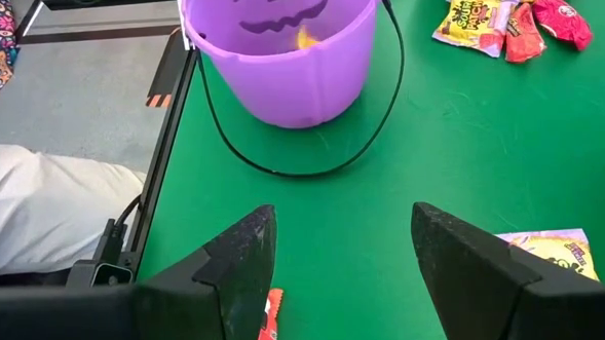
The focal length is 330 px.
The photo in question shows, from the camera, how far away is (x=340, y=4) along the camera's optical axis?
0.359 m

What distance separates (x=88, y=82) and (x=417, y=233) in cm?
199.2

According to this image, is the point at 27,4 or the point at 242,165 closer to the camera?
the point at 242,165

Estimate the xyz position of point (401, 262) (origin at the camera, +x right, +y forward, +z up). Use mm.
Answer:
(88, 293, -82)

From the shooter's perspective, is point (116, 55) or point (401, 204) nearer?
point (401, 204)

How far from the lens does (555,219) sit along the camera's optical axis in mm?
287

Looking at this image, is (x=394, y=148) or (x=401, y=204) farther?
(x=394, y=148)

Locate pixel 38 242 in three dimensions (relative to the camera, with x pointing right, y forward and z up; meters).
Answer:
(-0.444, 0.564, -0.123)

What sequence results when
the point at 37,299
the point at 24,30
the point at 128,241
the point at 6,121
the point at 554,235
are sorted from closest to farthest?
1. the point at 37,299
2. the point at 554,235
3. the point at 128,241
4. the point at 6,121
5. the point at 24,30

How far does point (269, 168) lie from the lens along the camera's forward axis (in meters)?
0.354

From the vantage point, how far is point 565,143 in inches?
12.41

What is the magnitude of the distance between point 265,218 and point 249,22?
0.338m

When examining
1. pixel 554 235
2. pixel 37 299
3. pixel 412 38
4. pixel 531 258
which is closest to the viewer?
pixel 37 299

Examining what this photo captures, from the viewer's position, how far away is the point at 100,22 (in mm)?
1899

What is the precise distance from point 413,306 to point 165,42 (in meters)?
1.833

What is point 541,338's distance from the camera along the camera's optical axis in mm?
53

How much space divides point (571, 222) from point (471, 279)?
11.48 inches

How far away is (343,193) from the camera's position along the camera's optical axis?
0.329 meters

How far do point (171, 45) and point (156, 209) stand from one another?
160.2 cm

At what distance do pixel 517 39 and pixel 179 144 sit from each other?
15.61 inches

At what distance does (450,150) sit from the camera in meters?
0.331

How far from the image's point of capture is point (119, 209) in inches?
22.70

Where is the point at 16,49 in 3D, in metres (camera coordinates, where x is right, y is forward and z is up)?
(-1.623, 1.900, 0.683)
